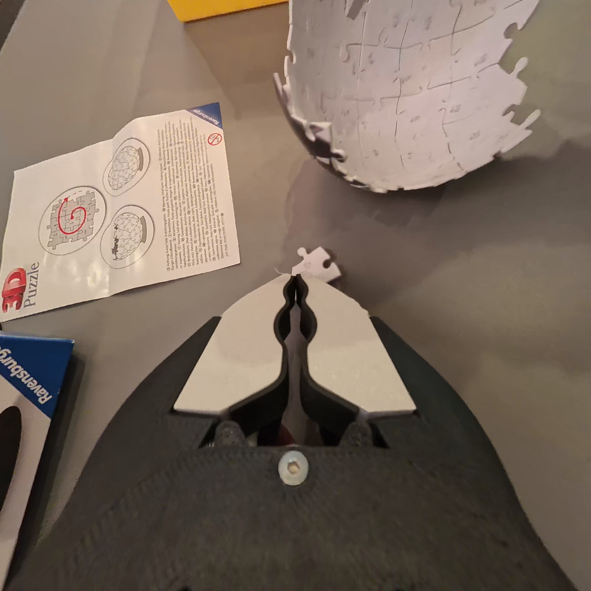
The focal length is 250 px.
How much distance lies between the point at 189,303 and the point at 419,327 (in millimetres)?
147

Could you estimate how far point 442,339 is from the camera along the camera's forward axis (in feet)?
0.45

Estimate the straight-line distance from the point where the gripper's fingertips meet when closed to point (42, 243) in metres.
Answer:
0.22

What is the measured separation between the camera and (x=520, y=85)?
130 mm

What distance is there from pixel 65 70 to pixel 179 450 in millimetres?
398

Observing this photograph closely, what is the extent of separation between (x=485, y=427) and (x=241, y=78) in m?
0.30

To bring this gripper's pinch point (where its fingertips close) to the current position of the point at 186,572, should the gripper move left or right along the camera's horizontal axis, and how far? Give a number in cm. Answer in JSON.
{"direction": "left", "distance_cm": 1.7}

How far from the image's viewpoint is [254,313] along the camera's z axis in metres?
0.10

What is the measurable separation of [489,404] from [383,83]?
0.625ft

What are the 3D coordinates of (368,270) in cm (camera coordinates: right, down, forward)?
(4.5, -1.5, 15.3)

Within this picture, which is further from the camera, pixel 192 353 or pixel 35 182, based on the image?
pixel 35 182

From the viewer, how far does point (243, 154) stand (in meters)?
0.19

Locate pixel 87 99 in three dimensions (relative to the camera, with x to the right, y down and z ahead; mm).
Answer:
(-202, -190, 241)

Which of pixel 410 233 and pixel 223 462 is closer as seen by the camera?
pixel 223 462

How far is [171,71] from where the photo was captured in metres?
0.23

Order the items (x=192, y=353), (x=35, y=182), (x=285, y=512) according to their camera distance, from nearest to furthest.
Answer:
(x=285, y=512) < (x=192, y=353) < (x=35, y=182)

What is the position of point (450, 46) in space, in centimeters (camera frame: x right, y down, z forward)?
(8.7, -14.1, 14.0)

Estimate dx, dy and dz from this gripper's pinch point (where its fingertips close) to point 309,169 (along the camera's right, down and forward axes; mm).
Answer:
(10, -80, 35)

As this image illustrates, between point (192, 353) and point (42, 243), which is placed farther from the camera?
point (42, 243)

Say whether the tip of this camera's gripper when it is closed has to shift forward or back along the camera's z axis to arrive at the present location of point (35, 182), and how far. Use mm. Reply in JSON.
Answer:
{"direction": "forward", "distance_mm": 84}

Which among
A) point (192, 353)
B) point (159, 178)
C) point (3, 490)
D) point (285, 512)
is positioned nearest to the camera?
point (285, 512)

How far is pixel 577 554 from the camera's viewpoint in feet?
0.35

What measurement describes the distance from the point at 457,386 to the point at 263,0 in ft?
1.12

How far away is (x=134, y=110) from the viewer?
0.23 meters

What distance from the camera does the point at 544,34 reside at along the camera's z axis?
0.17 meters

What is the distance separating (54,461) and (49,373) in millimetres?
60

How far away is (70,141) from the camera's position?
231mm
